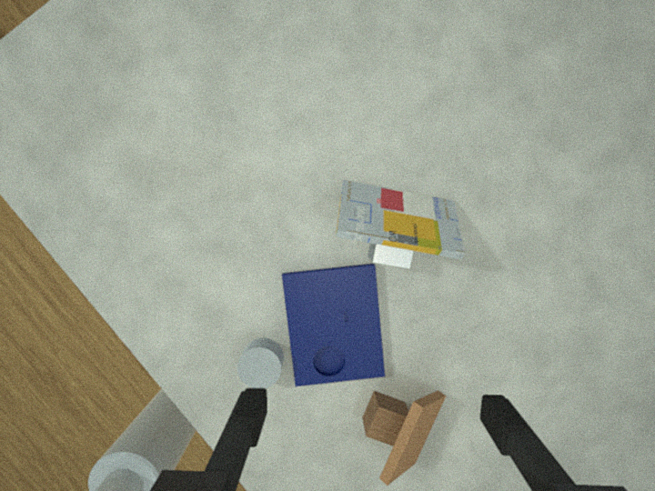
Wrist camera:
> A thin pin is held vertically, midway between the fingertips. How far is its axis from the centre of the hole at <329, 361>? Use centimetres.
10.9
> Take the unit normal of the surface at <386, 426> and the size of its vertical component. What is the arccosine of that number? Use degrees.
0
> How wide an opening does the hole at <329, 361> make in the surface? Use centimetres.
4.0
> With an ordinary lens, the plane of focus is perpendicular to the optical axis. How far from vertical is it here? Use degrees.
84
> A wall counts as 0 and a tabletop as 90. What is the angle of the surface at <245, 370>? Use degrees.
90
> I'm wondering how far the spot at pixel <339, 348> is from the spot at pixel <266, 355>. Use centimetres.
8.9
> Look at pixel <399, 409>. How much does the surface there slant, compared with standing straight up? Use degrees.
1
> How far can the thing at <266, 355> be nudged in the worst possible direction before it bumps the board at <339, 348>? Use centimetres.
1.1
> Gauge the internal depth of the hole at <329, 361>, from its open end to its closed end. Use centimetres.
1.0
